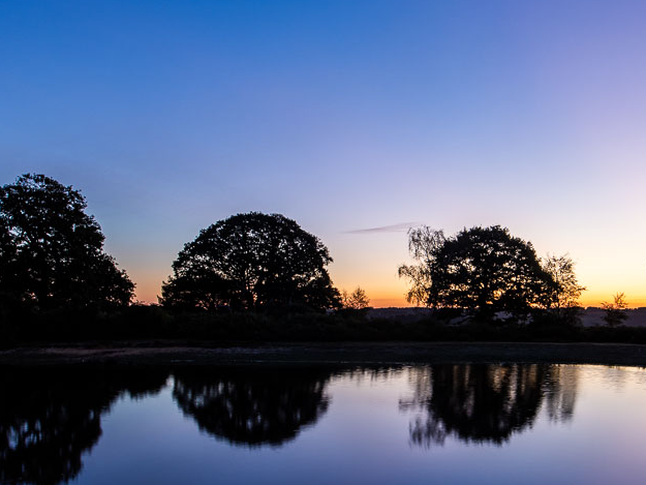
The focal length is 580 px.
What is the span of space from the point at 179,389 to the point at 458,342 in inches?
1113

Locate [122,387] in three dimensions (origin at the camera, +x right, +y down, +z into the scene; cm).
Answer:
(-953, 704, 2926)

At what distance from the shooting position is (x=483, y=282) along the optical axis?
190 ft

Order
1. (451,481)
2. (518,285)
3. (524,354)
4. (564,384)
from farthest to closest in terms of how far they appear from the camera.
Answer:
(518,285), (524,354), (564,384), (451,481)

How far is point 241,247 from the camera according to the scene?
202 ft

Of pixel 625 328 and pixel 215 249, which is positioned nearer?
pixel 625 328

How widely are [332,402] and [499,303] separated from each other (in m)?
37.9

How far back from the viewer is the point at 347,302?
252ft

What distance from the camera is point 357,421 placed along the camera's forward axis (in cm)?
1973

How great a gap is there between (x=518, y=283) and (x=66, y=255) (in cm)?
4273

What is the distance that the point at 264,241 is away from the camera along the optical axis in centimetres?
6195

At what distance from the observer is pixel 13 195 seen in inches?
2125

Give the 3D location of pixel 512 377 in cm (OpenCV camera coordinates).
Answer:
(1062, 761, 3143)

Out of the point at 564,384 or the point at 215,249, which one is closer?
the point at 564,384

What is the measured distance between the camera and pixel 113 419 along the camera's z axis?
20890 mm

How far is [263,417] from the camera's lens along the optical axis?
20857 mm

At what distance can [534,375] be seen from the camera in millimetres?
32087

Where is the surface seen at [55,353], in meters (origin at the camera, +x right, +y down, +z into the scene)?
(-19.19, 8.13, 44.74)

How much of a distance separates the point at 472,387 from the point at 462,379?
3417mm

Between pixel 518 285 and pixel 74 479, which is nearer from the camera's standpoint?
pixel 74 479

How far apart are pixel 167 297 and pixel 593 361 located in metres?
42.5

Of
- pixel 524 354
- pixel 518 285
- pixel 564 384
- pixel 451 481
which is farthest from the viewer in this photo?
pixel 518 285

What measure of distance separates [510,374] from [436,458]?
66.7ft
